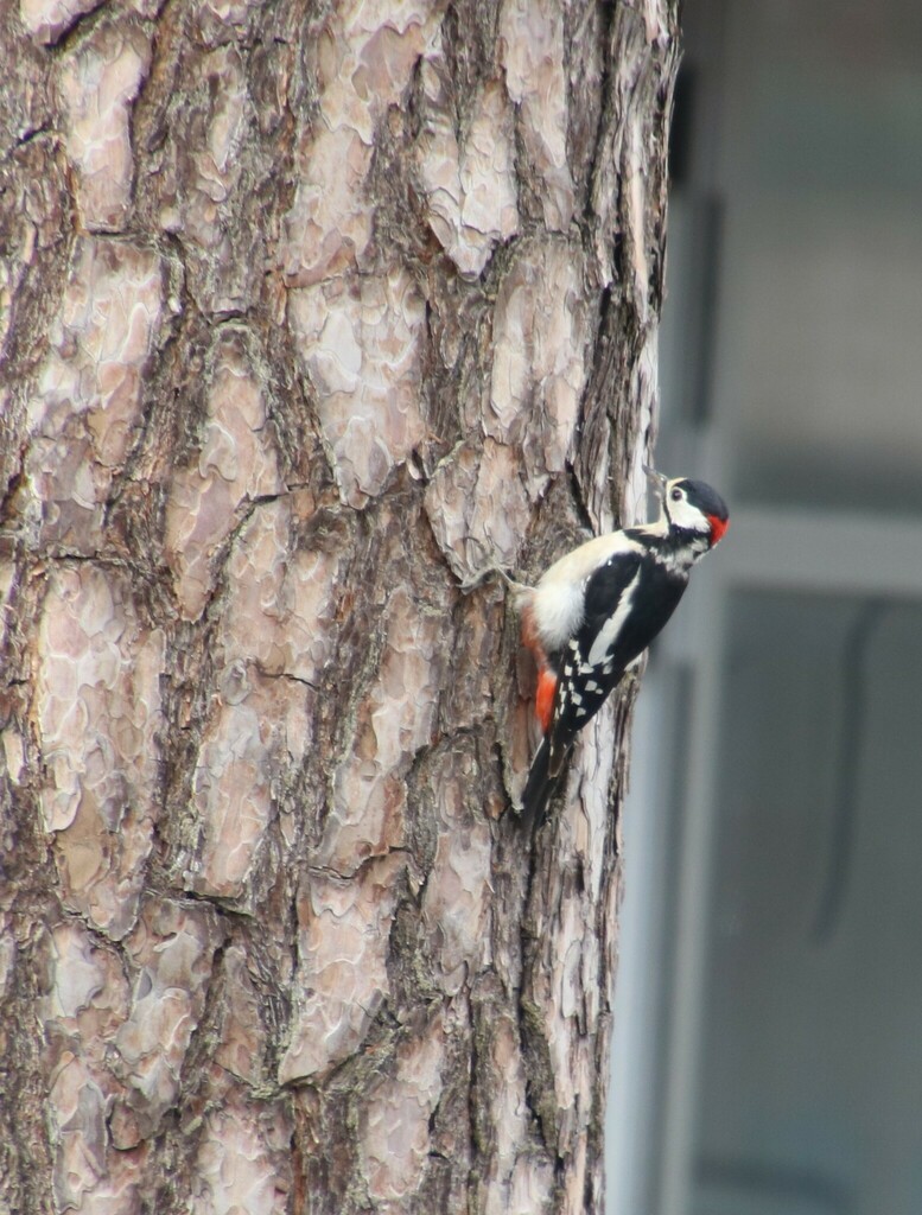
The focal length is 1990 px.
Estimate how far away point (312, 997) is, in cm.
93.3
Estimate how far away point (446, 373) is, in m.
0.944
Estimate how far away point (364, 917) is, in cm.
94.3
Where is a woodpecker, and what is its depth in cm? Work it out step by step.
Position in the image: (608, 616)
Edge pixels: (522, 815), (690, 479)
Span in pixels = √((690 − 522)² + (815 − 479)²) = 376 px
Actual span ≈ 21.0 cm
Distance from the camera = focal length × actual span / span in pixels = 1990 × 21.0 / 376 = 111.1 cm
